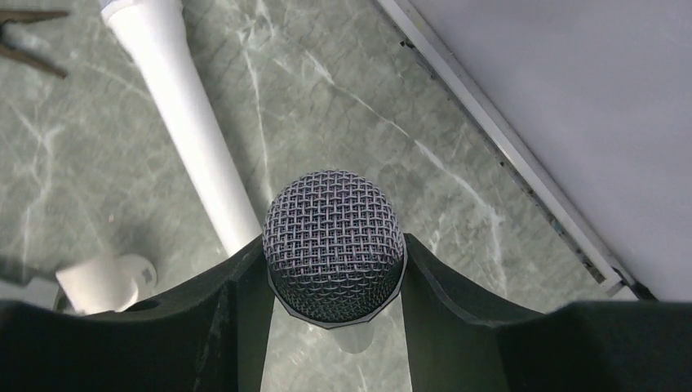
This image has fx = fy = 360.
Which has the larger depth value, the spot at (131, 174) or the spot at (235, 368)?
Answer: The spot at (131, 174).
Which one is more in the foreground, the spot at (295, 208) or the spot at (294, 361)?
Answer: The spot at (295, 208).
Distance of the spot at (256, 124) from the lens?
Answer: About 278mm.
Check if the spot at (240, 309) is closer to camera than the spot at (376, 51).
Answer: Yep.
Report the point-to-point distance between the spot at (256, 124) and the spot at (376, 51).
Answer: About 109mm.
